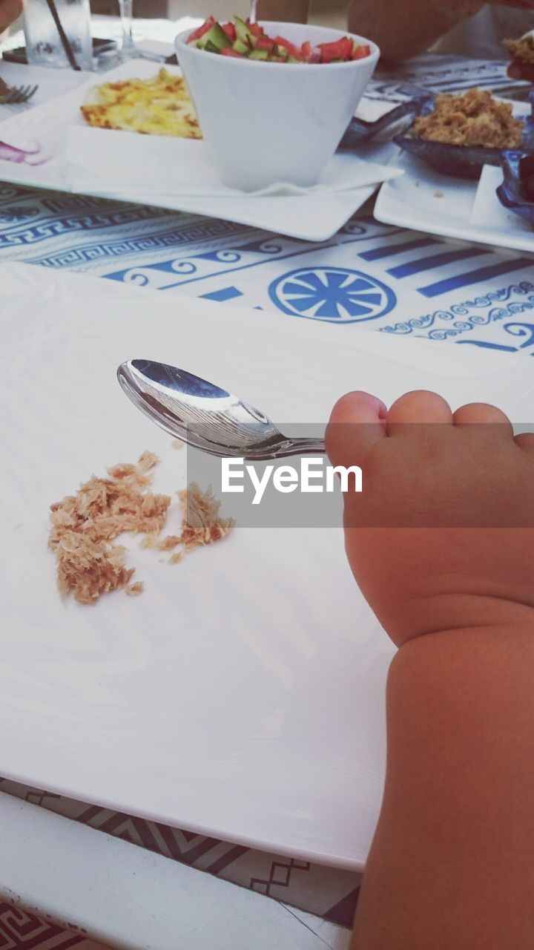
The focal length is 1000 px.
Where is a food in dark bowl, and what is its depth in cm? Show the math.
Location: (466, 133)
Endpoints: (396, 142), (531, 125)
Size in the image = √((531 − 396)² + (142 − 125)²) = 136 px
Physical size ≈ 10.0 cm
Depth = focal length × physical size ÷ size in the image = 1000 × 10.0 ÷ 136 = 73.5 cm
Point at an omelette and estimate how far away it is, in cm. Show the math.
Location: (144, 107)
Endpoints: (81, 105), (193, 110)
Size in the image = √((193 − 81)² + (110 − 105)²) = 112 px
Physical size ≈ 8.8 cm
Depth = focal length × physical size ÷ size in the image = 1000 × 8.8 ÷ 112 = 78.6 cm
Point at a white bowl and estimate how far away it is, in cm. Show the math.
Location: (274, 107)
Endpoints: (199, 121), (363, 90)
Size in the image = √((363 − 199)² + (121 − 90)²) = 167 px
Physical size ≈ 10.8 cm
Depth = focal length × physical size ÷ size in the image = 1000 × 10.8 ÷ 167 = 64.7 cm
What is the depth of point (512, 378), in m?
0.517
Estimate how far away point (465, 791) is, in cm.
36.1
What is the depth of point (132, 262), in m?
0.651
